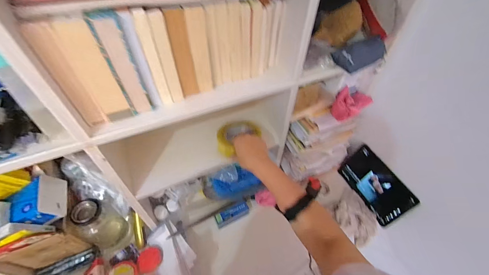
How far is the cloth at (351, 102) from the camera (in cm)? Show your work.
Endpoints: (334, 119), (364, 93)
True size ≈ 12.1 cm
Size in the image = sqrt((364 - 334)^2 + (119 - 93)^2) = 40 px
Focal length ≈ 240 px
Depth = focal length * true size / size in the image = 240 * 12.1 / 40 = 72.6 cm
